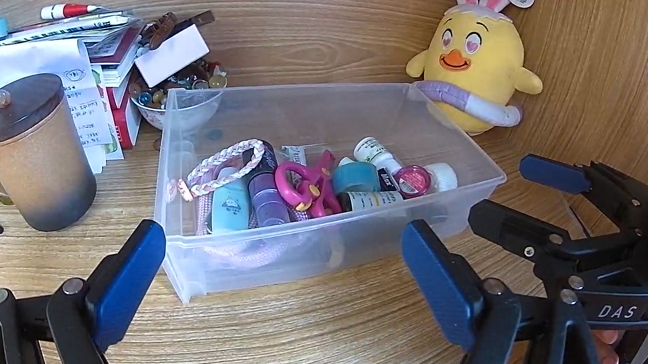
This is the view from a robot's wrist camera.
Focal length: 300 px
Input: Seen in the photo, is the pink scissors positioned left or right of the brown jar?
Output: right
Input: Is the teal tape roll too wide for fingers limited to a 50 mm opening? (yes/no)
Output: No.
Input: Considering the location of the yellow chick plush at (470, 66), what displacement along the camera's left/right, up/down and forward/back would the brown jar at (39, 142) need to reach it? Use mm.
Output: right 403; up 92; forward 151
Input: Imagine the robot picked up the yellow chick plush and placed it at the pink scissors. Would it have moved the object closer to the camera or farther from the camera?
Output: closer
Input: Which horizontal direction does the teal tape roll take toward the brown jar in this image, right or left?
Output: left
Input: in the photo, does the yellow chick plush have to go down or up to get to the teal tape roll?
Output: down
